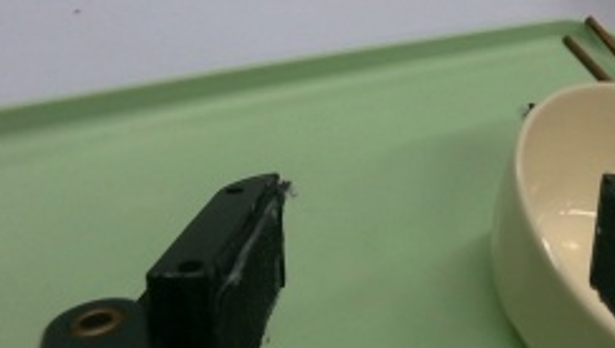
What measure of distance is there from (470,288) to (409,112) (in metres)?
0.093

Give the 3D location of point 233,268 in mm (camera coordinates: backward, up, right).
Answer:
(-78, -13, -10)

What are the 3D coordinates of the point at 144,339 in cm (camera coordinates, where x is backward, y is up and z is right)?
(-6.6, -1.9, -1.8)

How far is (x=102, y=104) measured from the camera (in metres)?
0.228

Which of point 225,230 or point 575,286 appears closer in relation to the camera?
point 225,230

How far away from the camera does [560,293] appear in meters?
0.135

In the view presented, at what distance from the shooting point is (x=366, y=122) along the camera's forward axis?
0.820 feet

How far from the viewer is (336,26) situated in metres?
0.295

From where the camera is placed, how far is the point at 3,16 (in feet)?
0.871

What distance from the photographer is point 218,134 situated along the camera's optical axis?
0.767 feet

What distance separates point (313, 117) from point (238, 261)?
0.565 feet

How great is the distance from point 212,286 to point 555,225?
18.3 centimetres

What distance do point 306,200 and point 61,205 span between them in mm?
85

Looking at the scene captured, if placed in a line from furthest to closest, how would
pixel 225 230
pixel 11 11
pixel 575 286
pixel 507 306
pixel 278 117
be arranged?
pixel 11 11
pixel 278 117
pixel 507 306
pixel 575 286
pixel 225 230

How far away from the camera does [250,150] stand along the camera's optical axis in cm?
23.1

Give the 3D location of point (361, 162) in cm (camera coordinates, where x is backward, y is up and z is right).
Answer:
(-23.5, 0.5, 2.4)

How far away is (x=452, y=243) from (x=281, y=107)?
96 mm

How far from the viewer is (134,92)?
23.1 cm

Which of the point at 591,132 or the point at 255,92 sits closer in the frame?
the point at 591,132

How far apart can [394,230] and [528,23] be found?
16.7 cm

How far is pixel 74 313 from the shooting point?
71 mm

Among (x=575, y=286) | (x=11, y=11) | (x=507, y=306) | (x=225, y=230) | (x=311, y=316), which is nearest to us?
(x=225, y=230)

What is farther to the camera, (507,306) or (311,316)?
(311,316)
